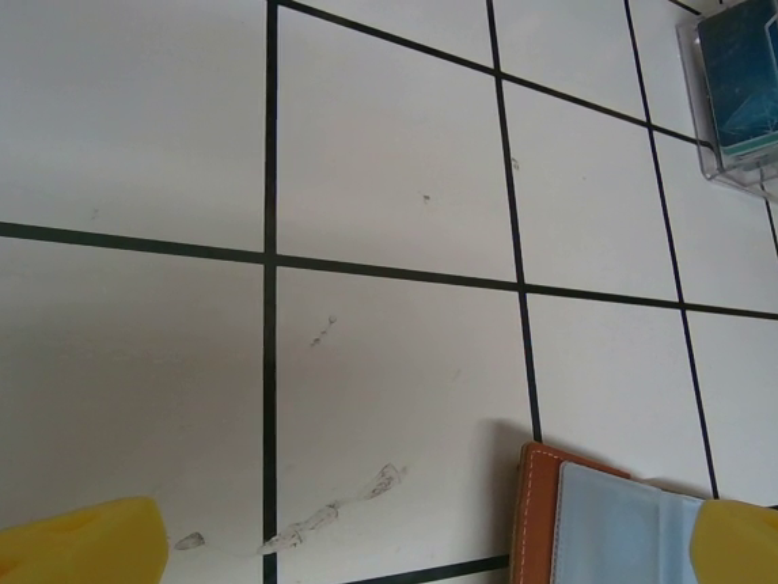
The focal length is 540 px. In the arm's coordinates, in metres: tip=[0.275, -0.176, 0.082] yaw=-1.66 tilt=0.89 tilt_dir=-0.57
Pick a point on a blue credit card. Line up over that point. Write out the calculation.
Blue credit card: pixel (774, 88)
Going straight down, the gripper lands at: (301, 511)
Offset right in the image ≈ 0.232 m
Offset up in the image ≈ 0.216 m
Image right, in the arm's axes = (cos(yaw), sin(yaw)) = (cos(-1.66), sin(-1.66)) = (-0.089, -0.996)
Image up, in the arm's axes = (-sin(yaw), cos(yaw)) = (0.996, -0.089)
Move = offset right × image right + offset up × image up = 0.232 × (-0.089, -0.996) + 0.216 × (0.996, -0.089) = (0.194, -0.250) m
New position = tip + move = (0.275, -0.176) + (0.194, -0.250) = (0.469, -0.426) m
Length of the move = √(0.194² + (-0.250)²) = 0.316 m
Lined up already (within 0.02 m)? 0.316 ≥ 0.02, so no
